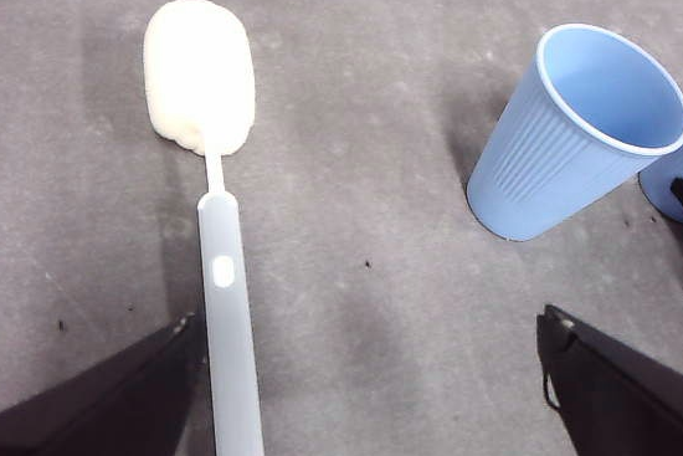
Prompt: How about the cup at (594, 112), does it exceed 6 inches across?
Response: no

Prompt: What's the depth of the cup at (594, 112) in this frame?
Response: It's about 11.3 inches away.

